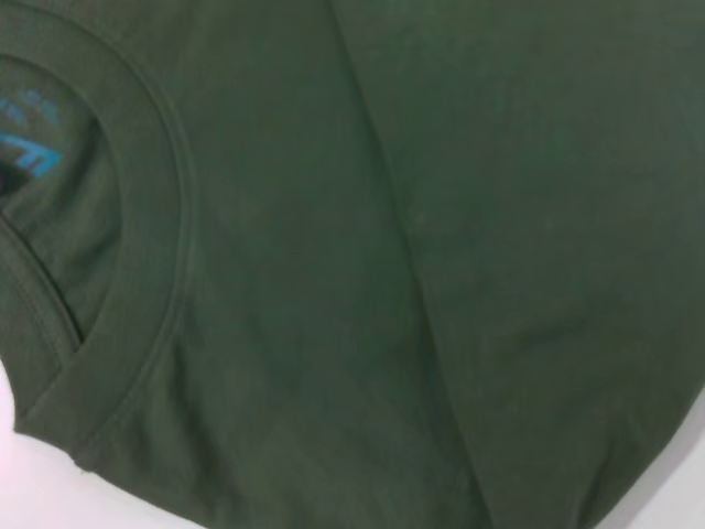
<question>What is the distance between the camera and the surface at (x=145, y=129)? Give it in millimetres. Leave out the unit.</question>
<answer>241</answer>
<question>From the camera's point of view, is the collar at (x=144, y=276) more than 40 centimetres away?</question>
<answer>no</answer>
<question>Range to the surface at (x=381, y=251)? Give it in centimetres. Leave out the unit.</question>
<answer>22.7</answer>
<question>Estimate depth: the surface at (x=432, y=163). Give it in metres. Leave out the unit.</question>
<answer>0.230</answer>
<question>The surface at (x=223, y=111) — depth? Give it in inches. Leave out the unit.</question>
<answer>9.4</answer>
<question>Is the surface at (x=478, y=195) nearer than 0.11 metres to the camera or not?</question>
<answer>no</answer>
